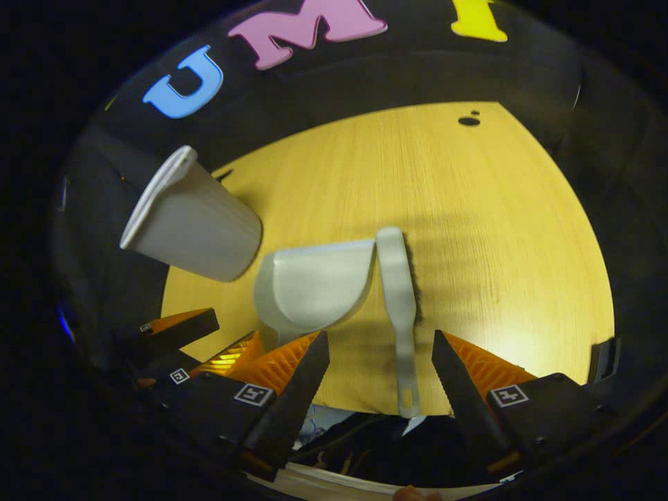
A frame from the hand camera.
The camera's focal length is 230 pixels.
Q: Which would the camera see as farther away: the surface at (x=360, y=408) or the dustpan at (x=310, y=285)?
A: dustpan at (x=310, y=285)
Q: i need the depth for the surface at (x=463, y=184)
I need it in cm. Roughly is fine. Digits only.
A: 31
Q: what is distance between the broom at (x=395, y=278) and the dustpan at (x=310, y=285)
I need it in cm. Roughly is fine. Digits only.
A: 14
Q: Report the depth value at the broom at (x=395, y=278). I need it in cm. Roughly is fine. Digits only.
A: 25
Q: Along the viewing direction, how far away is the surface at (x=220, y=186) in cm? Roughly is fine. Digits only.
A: 33
